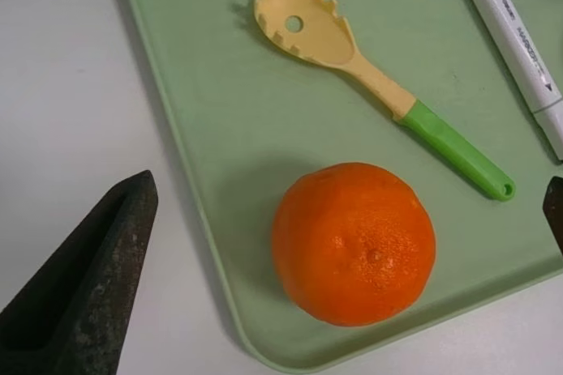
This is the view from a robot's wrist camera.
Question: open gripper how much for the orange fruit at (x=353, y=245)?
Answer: A gripper closing on the orange fruit at (x=353, y=245) needs an opening of about 2.7 inches.

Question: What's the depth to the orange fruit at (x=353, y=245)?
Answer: The orange fruit at (x=353, y=245) has a depth from the camera of 8.0 inches.

